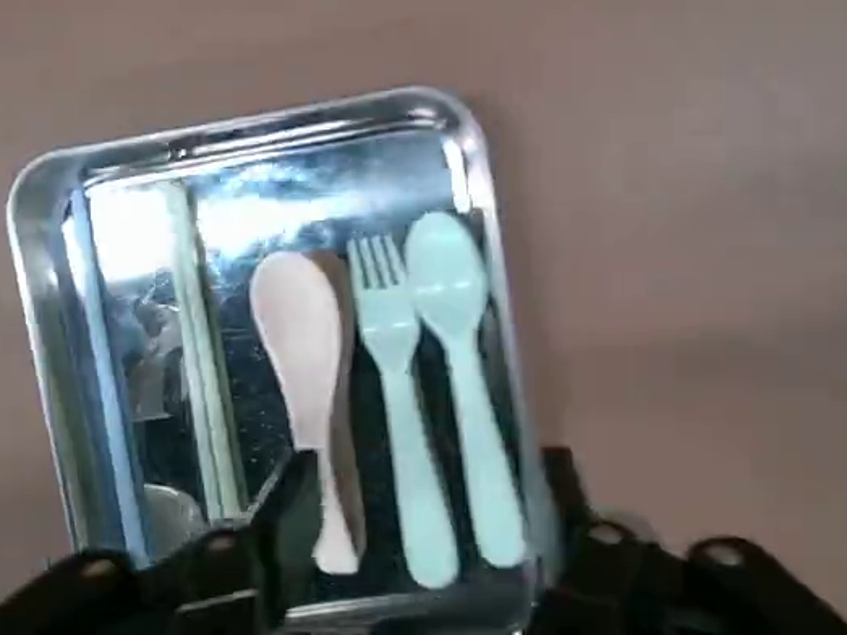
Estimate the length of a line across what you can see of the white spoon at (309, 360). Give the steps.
Physical size ≈ 13.6 cm
Endpoints: (282, 253), (359, 557)
Size in the image = √((359 - 282)² + (557 - 253)²) = 314 px
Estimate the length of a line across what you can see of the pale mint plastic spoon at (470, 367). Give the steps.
Physical size ≈ 15.7 cm
Endpoints: (430, 212), (521, 559)
Size in the image = √((521 - 430)² + (559 - 212)²) = 359 px
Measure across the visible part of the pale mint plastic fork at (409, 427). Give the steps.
Physical size ≈ 15.8 cm
Endpoints: (371, 238), (441, 586)
Size in the image = √((441 - 371)² + (586 - 238)²) = 355 px
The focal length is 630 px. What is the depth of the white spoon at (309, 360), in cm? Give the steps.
Distance from the camera = focal length · physical size / size in the image = 630 · 13.6 / 314 = 27.3 cm
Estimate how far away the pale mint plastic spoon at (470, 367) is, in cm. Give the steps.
Distance from the camera = focal length · physical size / size in the image = 630 · 15.7 / 359 = 27.6 cm
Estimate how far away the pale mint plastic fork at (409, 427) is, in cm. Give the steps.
Distance from the camera = focal length · physical size / size in the image = 630 · 15.8 / 355 = 28.0 cm
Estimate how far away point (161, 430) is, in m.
0.29
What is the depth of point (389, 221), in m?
0.28
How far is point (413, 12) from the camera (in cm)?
27.2
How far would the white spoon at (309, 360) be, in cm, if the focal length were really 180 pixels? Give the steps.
Distance from the camera = focal length · physical size / size in the image = 180 · 13.6 / 314 = 7.8 cm
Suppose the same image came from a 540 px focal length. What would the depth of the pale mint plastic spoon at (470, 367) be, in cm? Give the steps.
Distance from the camera = focal length · physical size / size in the image = 540 · 15.7 / 359 = 23.6 cm
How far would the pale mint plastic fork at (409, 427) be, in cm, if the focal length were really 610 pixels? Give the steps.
Distance from the camera = focal length · physical size / size in the image = 610 · 15.8 / 355 = 27.1 cm
